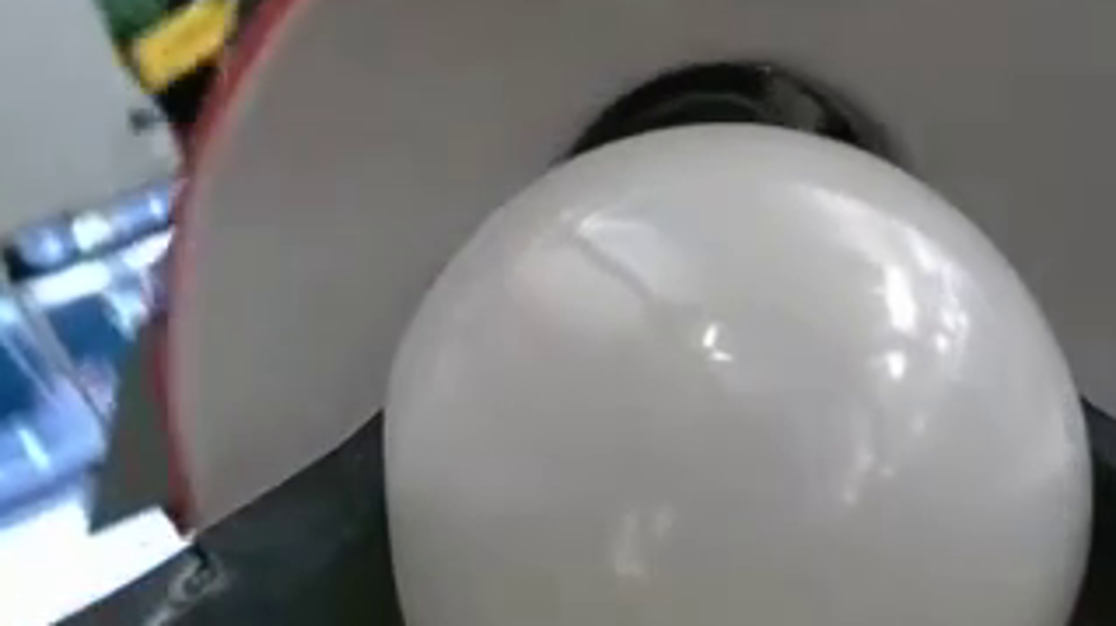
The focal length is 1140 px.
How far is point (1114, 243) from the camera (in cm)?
12.0
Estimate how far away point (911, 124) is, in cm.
12.0
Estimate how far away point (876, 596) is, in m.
0.08
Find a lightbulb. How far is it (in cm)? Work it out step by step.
Pixel: (736, 452)
Opposite edges: (390, 489), (1086, 489)
Span in the image = 1086 - 390 = 696 px
True span ~ 5.2 cm
Depth = focal length * true span / span in the image = 1140 * 5.2 / 696 = 8.5 cm
